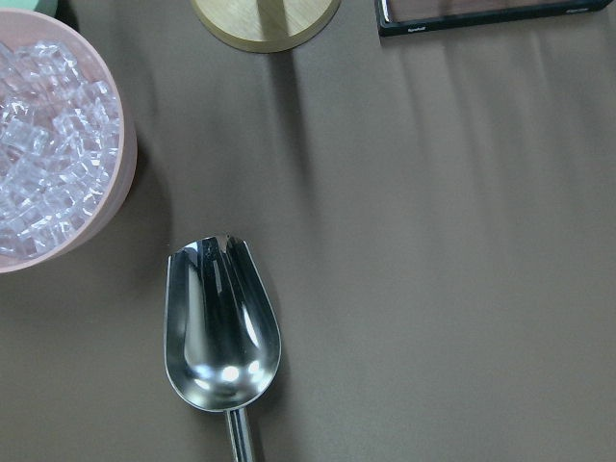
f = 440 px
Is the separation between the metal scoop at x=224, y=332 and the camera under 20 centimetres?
no
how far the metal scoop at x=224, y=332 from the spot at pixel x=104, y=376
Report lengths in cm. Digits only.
12.7
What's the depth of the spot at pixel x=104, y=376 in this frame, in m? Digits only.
0.407
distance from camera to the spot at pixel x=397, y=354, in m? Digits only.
0.397
